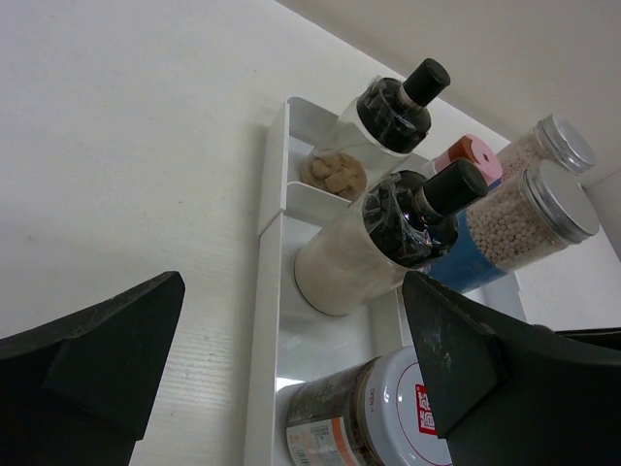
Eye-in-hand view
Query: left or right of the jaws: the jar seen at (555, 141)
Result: right
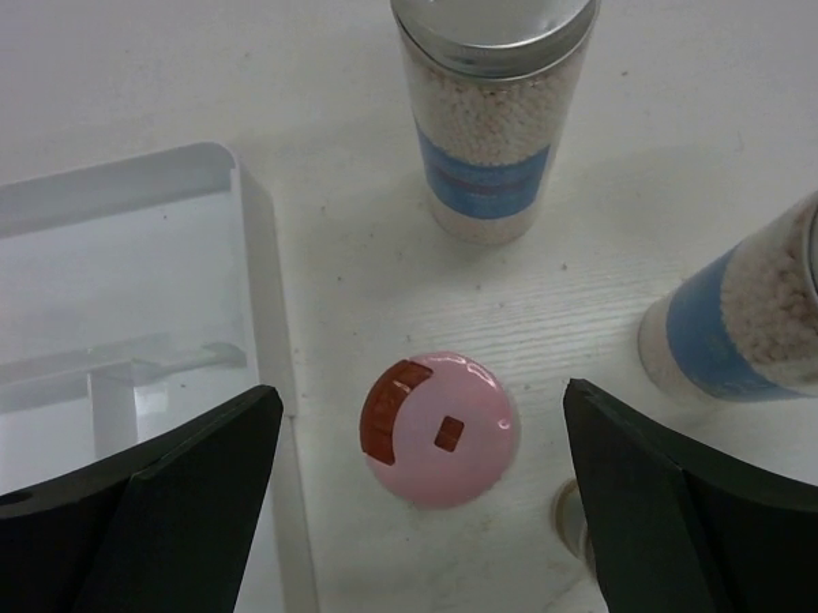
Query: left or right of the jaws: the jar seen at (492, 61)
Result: right
